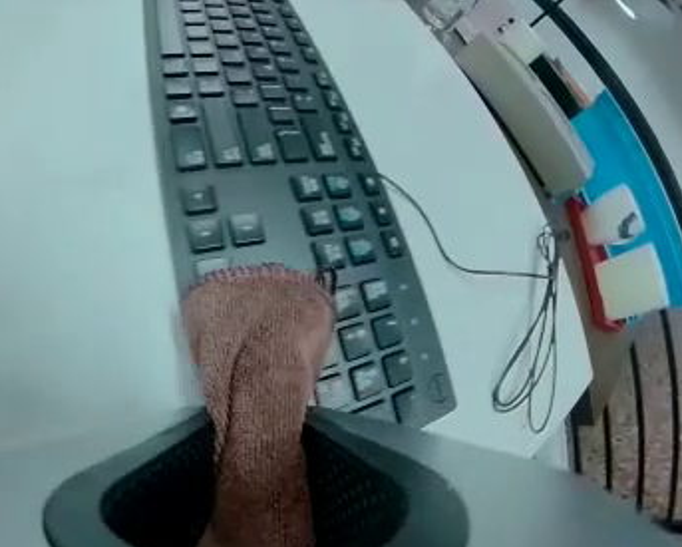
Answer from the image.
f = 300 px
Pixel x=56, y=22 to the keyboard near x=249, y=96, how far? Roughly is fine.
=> ~17 cm
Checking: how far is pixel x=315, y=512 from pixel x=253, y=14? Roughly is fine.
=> ~30 cm
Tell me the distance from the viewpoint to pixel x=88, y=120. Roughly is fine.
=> ~12 cm
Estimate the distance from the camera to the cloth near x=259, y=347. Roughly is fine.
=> ~10 cm
